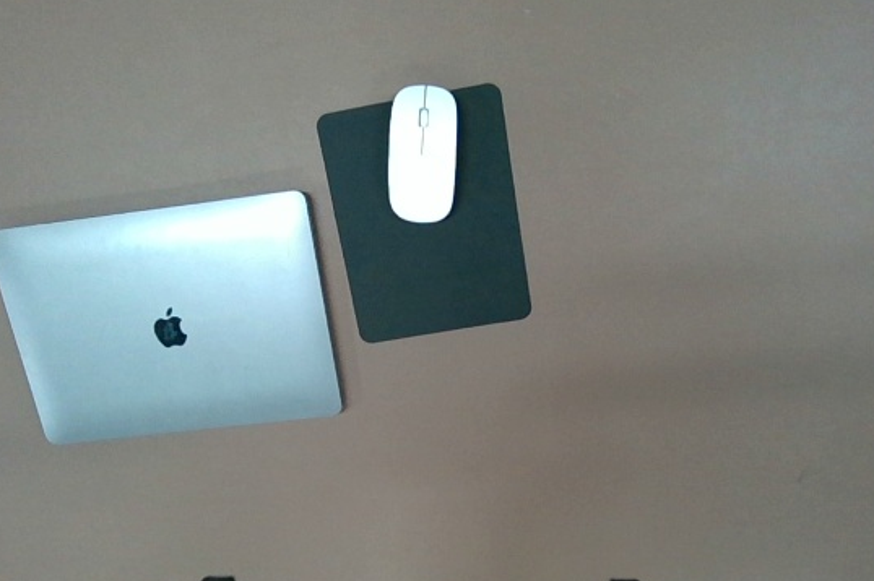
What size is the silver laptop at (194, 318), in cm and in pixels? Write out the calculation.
Real size ≈ 30.6 cm
Edge pixels: (17, 342), (324, 301)
Apparent size = sqrt((324 - 17)^2 + (342 - 301)^2) = 310 px
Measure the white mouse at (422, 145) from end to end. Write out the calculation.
Real size ≈ 11.4 cm
Edge pixels: (420, 223), (424, 85)
Apparent size = sqrt((424 - 420)^2 + (223 - 85)^2) = 138 px
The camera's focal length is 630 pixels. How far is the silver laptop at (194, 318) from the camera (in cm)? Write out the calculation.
Depth = focal length * real size / apparent size = 630 * 30.6 / 310 = 62.2 cm
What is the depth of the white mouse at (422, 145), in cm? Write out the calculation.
Depth = focal length * real size / apparent size = 630 * 11.4 / 138 = 52.0 cm
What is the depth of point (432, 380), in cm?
61.1
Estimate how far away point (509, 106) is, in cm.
54.8
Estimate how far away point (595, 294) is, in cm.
58.7
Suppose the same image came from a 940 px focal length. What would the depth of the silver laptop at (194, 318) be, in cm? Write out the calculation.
Depth = focal length * real size / apparent size = 940 * 30.6 / 310 = 92.8 cm
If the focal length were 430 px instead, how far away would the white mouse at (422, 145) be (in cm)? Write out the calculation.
Depth = focal length * real size / apparent size = 430 * 11.4 / 138 = 35.5 cm
